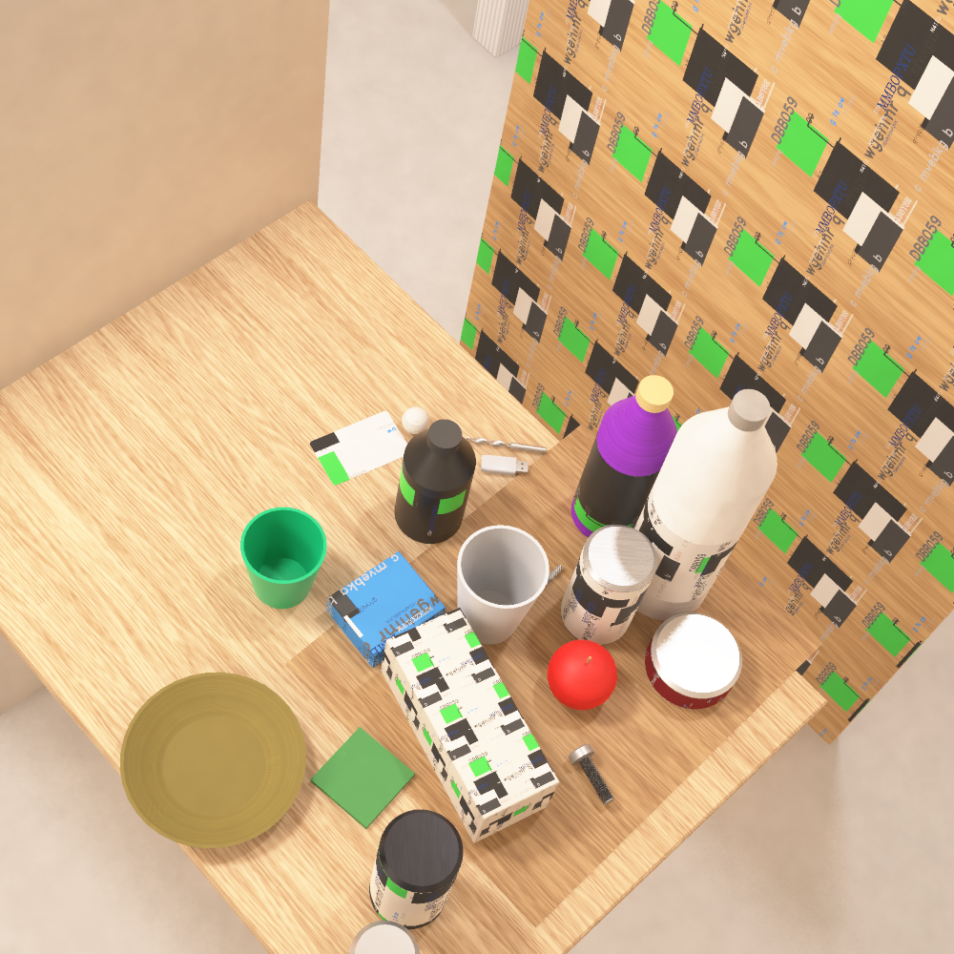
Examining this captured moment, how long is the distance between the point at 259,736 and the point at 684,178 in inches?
30.51

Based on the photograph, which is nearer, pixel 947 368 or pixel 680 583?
pixel 680 583

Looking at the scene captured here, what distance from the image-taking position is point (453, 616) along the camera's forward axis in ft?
4.575

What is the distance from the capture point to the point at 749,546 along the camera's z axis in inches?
81.17

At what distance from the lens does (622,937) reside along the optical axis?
2.030m

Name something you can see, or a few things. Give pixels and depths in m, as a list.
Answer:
- cup [499,580]: 1.469 m
- can [415,868]: 1.227 m

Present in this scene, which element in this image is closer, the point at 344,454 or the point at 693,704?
the point at 693,704

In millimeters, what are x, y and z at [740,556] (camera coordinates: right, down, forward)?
(347, 105, 2092)

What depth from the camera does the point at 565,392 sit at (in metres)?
2.193

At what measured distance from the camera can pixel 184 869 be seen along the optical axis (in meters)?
2.003

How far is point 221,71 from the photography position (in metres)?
1.418

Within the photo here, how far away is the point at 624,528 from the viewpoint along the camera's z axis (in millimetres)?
1398

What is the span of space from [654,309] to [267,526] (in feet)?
2.234

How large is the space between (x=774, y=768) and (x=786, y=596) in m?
0.265

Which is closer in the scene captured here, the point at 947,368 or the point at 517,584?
the point at 517,584

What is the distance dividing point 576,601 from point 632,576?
0.237ft

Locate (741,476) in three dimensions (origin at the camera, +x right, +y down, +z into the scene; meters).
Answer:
(0.213, 0.000, 1.283)

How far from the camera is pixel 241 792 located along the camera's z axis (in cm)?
136.0
